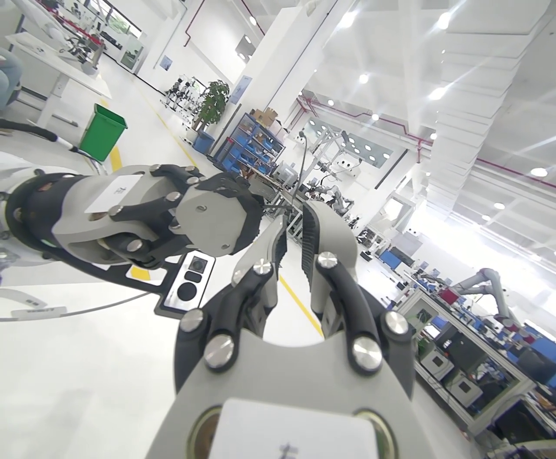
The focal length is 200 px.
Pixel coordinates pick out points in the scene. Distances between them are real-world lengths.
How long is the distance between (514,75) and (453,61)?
89.8 centimetres

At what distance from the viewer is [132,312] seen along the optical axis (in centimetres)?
42.0

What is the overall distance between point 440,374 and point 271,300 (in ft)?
11.121

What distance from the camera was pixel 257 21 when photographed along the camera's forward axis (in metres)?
6.005

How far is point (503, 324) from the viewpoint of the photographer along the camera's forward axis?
7.869 feet

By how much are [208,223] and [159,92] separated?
8173mm

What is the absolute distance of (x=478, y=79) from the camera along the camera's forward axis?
3236mm

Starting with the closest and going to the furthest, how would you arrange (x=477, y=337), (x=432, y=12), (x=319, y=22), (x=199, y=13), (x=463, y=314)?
1. (x=477, y=337)
2. (x=463, y=314)
3. (x=432, y=12)
4. (x=319, y=22)
5. (x=199, y=13)

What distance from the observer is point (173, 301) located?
183 mm

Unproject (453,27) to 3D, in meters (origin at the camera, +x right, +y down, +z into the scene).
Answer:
(2.532, -2.987, 3.079)

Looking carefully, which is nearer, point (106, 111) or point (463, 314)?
point (106, 111)

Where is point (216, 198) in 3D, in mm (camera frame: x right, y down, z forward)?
(-47, -9, 115)

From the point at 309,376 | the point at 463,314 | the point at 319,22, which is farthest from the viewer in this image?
the point at 319,22

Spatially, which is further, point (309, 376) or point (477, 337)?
point (477, 337)

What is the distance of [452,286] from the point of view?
110.69 inches

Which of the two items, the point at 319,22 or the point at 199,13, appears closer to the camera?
the point at 319,22

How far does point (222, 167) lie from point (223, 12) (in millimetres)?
5240

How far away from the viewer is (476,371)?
7.514 feet

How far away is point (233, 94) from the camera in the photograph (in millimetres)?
4937

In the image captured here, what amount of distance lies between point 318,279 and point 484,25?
4760 mm

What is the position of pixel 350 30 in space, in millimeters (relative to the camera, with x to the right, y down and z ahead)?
(1300, -4312, 4528)

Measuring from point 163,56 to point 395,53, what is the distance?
647.5 centimetres

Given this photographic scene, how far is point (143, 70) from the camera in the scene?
5693 millimetres
